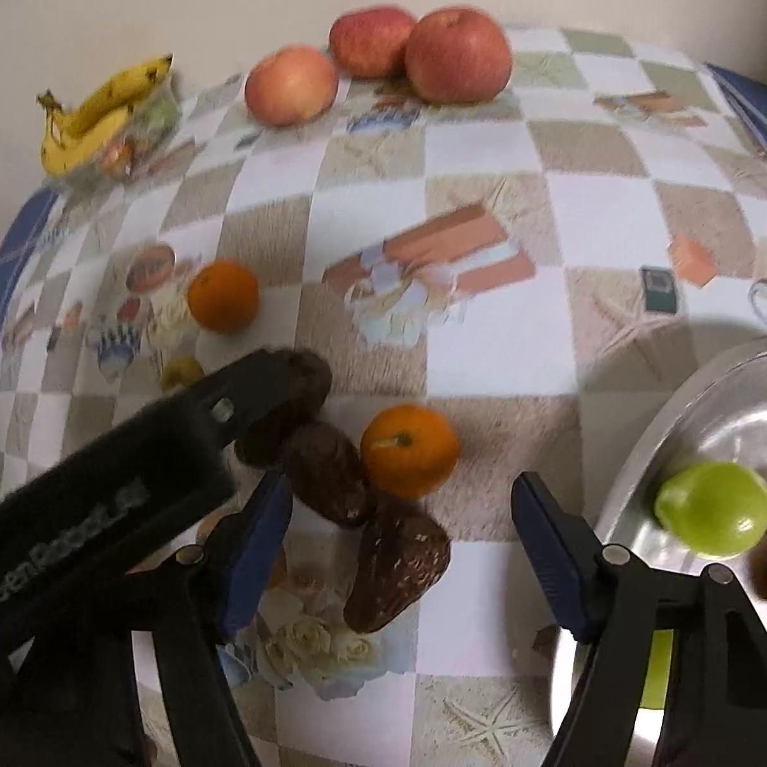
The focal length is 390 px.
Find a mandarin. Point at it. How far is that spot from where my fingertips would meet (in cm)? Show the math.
Where the fingertips would meet: pixel (401, 484), depth ~ 12.9 cm
Mandarin: pixel (410, 448), depth ~ 13.6 cm
Ahead = object depth - fingertip depth = 13.6 - 12.9 = 0.7 cm
Right of the fingertips ~ 0.3 cm
Down from the fingertips ~ -1.1 cm
Distance = sqrt(ahead**2 + right**2 + down**2) = sqrt(0.7**2 + 0.3**2 + (-1.1)**2) = 1.3 cm
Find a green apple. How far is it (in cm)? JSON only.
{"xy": [715, 509], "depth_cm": 10.2}
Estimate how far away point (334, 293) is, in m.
0.193
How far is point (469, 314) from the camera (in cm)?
17.5
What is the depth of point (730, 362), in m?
0.114
